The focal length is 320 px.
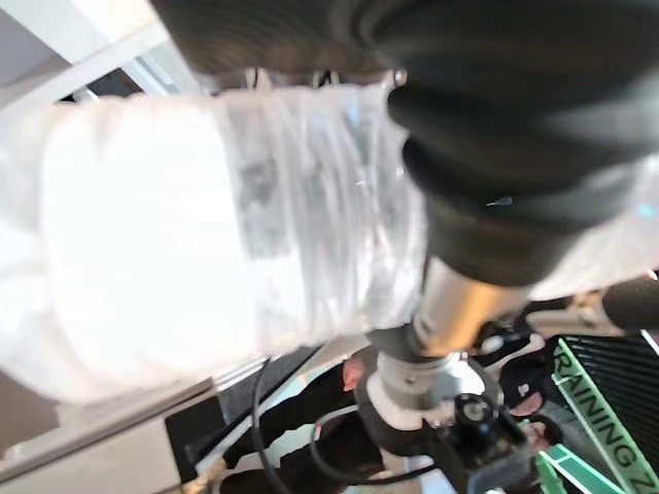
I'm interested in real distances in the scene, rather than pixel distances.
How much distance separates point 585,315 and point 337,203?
149 mm

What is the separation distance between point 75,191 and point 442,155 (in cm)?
8.2

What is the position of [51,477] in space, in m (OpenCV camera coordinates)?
(-0.203, 0.152, 0.226)

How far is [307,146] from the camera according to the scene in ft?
0.256

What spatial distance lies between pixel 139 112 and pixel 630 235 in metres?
0.149

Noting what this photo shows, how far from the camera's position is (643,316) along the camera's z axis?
0.475 ft

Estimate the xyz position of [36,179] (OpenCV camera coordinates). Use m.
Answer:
(-0.069, -0.019, 0.074)

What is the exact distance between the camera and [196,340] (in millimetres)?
88

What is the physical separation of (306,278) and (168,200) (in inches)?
1.56

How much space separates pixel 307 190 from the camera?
0.082 metres

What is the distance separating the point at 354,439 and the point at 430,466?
0.216ft

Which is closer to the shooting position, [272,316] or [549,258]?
[549,258]

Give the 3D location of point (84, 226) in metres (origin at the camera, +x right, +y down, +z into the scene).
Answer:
(-0.060, -0.009, 0.077)

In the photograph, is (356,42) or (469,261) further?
(469,261)

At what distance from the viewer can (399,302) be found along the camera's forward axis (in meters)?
0.095

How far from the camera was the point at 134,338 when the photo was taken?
0.273 ft

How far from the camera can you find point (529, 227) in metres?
0.060

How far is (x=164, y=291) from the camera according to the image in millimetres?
83

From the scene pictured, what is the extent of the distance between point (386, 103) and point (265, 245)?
0.045 metres

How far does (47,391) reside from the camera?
0.269 feet
